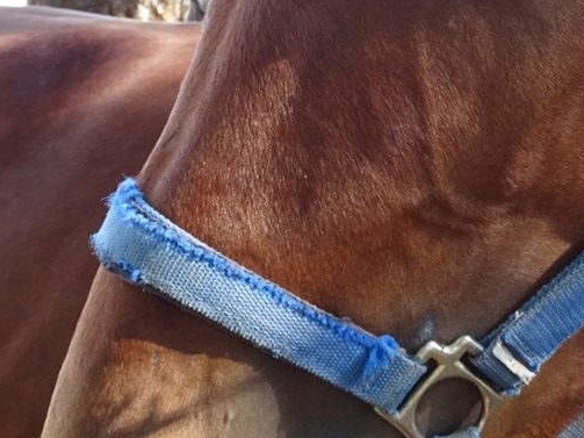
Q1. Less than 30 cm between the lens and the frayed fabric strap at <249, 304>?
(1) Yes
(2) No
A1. 2

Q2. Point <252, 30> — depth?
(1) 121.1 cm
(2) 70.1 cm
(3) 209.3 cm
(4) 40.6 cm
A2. 2

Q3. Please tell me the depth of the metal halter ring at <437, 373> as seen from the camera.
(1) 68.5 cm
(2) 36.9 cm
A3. 1

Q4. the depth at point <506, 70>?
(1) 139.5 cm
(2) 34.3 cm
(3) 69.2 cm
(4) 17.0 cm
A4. 3

